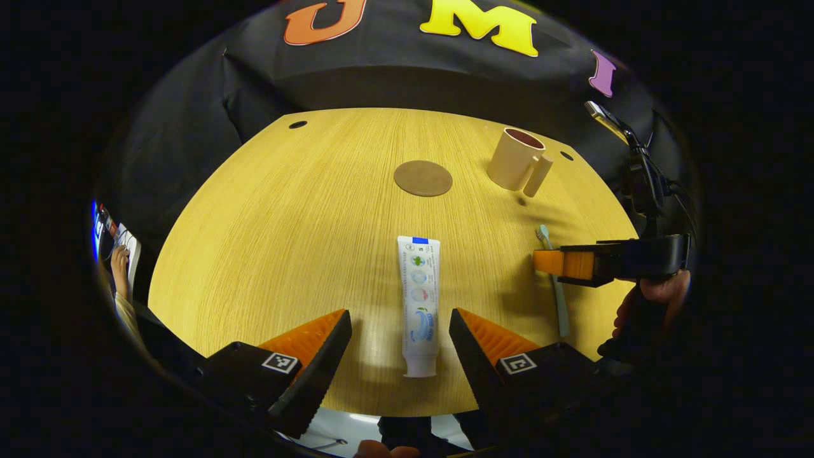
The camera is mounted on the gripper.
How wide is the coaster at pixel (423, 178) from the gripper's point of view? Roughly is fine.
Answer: 0.09 m
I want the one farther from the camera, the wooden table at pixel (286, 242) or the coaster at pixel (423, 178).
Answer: the coaster
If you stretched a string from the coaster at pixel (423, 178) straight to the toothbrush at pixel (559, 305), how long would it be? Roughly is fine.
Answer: 0.28 m
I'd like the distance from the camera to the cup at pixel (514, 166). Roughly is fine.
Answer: 0.26 m
